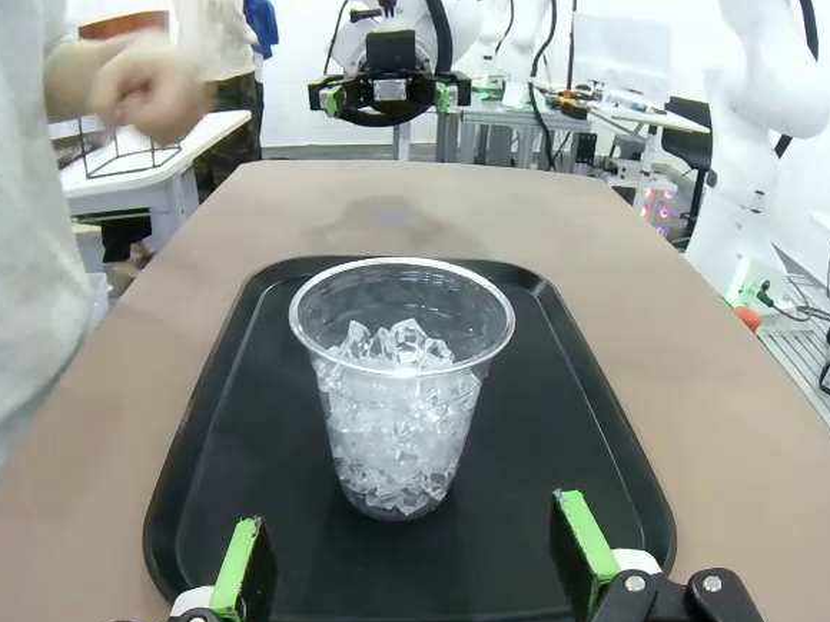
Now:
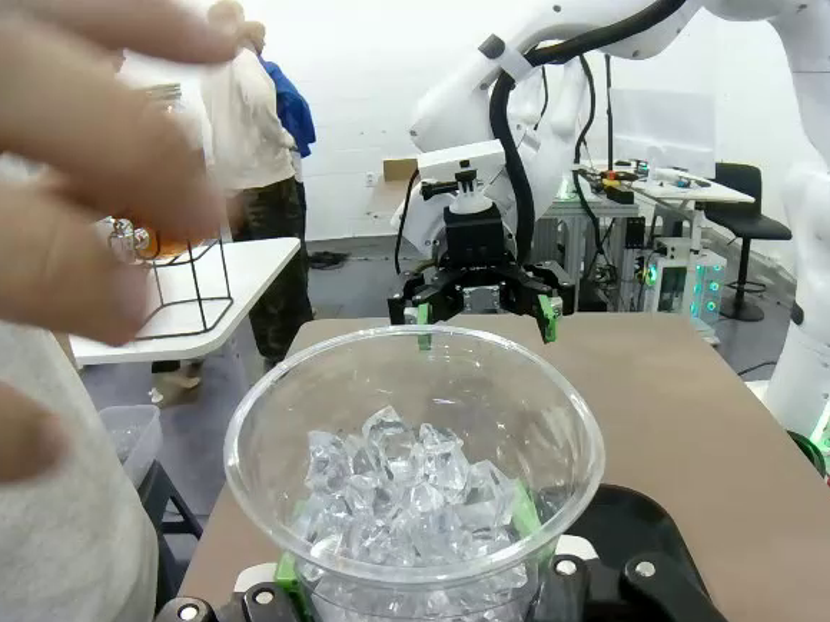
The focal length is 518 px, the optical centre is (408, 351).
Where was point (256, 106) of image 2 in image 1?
[223, 2]
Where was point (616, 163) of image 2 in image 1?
[574, 87]
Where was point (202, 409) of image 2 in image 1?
hidden
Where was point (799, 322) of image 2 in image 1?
[713, 184]
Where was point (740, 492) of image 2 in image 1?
[633, 289]
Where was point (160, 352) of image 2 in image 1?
[110, 184]
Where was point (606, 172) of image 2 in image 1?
[563, 91]
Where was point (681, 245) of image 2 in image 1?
[632, 166]
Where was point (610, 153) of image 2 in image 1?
[569, 77]
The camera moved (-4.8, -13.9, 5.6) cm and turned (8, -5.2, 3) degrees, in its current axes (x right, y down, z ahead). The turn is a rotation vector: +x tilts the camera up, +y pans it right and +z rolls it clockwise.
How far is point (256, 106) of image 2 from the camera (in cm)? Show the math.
Same point in image 1: (223, 2)
Lens distortion: too large to triangulate
Depth by eye ~ 175.3 cm
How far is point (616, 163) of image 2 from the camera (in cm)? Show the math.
Same point in image 1: (574, 87)
Lens distortion: too large to triangulate
Depth by eye ~ 222.2 cm
